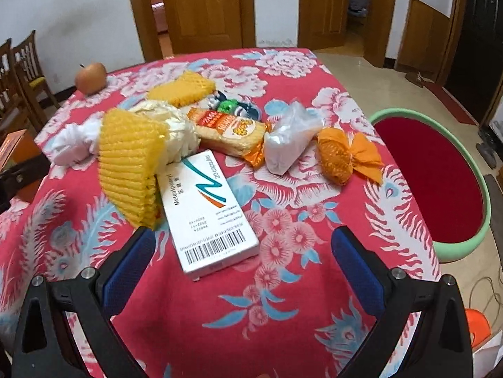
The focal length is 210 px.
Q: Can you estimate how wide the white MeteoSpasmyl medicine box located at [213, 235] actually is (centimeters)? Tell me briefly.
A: 4.8 cm, roughly.
